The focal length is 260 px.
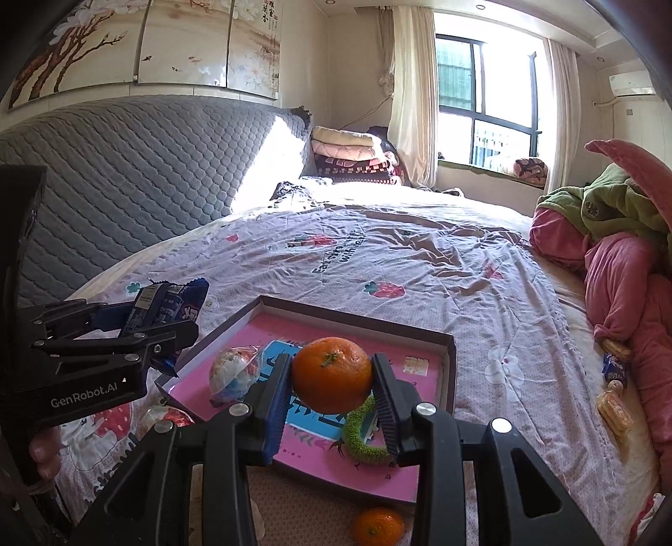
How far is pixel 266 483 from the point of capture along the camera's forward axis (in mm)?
178

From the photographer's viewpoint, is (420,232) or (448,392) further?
(420,232)

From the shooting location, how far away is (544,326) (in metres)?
0.336

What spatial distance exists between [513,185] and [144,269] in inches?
120.53

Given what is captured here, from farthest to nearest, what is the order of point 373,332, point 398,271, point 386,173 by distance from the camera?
point 386,173 > point 398,271 > point 373,332

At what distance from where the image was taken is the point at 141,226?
0.646 m

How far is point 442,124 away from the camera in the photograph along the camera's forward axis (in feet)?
8.365

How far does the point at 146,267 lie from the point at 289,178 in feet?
3.764

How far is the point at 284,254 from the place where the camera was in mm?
593

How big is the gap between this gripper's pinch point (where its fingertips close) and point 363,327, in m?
0.234

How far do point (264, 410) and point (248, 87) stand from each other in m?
1.830

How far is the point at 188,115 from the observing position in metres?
0.722

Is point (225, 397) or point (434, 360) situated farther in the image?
point (434, 360)

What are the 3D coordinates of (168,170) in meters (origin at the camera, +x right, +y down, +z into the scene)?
(-0.590, -0.441, 0.704)

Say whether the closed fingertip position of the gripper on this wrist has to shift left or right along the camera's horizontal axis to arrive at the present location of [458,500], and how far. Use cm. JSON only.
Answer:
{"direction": "right", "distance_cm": 2.8}

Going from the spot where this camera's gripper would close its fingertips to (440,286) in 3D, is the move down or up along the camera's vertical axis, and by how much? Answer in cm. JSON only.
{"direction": "up", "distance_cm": 5.1}

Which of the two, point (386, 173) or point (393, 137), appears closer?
point (386, 173)

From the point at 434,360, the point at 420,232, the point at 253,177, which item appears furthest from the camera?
the point at 253,177

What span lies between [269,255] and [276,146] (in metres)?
1.063

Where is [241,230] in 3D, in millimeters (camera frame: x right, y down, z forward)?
(-282, -193, 738)

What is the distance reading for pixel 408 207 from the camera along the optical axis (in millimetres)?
1033

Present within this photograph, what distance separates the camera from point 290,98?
1.636m

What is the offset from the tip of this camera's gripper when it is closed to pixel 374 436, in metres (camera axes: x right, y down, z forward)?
(0.039, 0.101, 0.092)

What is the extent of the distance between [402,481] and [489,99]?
3855 mm

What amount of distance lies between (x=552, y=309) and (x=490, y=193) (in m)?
2.466

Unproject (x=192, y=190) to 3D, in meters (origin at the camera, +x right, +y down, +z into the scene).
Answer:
(-0.541, -0.398, 0.830)

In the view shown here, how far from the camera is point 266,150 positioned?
1.229m
